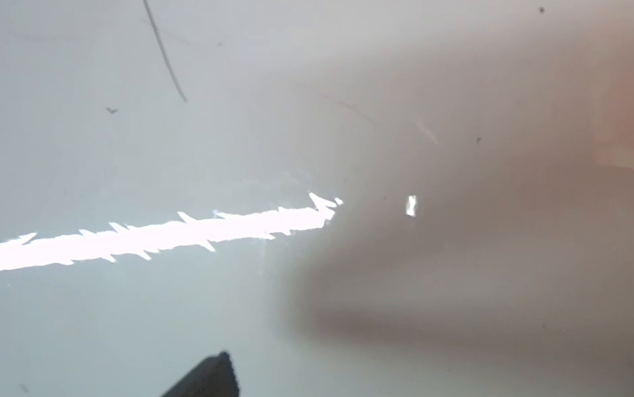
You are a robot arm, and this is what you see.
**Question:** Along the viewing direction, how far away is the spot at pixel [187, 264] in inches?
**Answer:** 5.2

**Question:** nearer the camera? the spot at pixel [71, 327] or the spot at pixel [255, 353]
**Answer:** spot at pixel [255, 353]

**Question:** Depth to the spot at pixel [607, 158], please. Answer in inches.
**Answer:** 3.2

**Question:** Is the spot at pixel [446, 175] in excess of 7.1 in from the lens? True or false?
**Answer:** false

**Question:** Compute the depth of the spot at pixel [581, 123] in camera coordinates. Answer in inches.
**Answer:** 3.1

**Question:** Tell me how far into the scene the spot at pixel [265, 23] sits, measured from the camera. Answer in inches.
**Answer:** 3.9

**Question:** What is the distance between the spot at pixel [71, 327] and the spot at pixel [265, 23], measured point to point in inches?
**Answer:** 4.1

